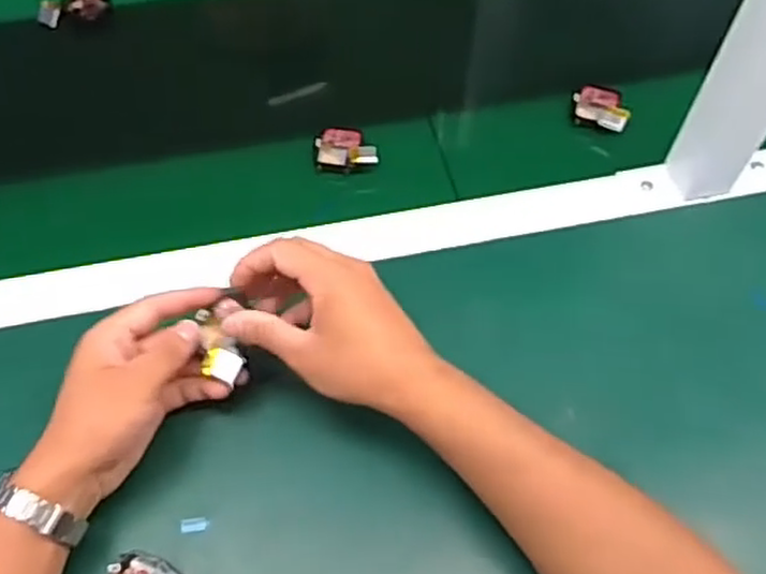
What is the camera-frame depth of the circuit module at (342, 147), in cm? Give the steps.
Opposite edges: (314, 150), (378, 150)
Actual span across the view ≈ 5.2 cm
Span in pixels = 378 - 314 = 64 px
Focal length ≈ 760 px
Distance from the camera = focal length * actual span / span in pixels = 760 * 5.2 / 64 = 61.8 cm
